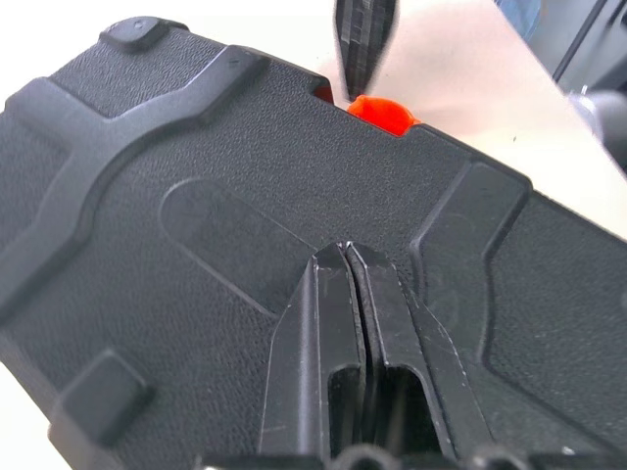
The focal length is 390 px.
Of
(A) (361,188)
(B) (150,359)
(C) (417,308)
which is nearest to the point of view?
(C) (417,308)

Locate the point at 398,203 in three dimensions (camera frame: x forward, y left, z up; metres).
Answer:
(0.112, -0.025, 0.009)

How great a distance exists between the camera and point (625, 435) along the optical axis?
86 millimetres

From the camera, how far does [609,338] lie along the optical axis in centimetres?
9.5

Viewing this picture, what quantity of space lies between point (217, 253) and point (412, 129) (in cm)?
7.2

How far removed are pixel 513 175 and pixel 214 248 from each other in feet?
0.30

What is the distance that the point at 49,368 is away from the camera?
96mm

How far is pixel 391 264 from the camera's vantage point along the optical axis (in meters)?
0.09

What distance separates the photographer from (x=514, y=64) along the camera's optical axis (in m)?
0.22

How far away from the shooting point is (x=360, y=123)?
0.12 m

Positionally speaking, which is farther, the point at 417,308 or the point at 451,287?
the point at 451,287

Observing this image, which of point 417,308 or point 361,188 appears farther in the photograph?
point 361,188

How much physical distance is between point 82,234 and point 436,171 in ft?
0.35

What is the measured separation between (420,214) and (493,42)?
17.4cm

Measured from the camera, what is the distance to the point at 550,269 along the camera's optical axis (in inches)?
4.08

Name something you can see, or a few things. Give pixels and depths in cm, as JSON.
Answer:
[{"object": "latch", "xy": [382, 112], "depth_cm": 15.1}]

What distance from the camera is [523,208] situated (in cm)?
11.1

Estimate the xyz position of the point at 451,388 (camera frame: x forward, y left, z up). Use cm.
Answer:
(5.7, -2.0, -2.3)
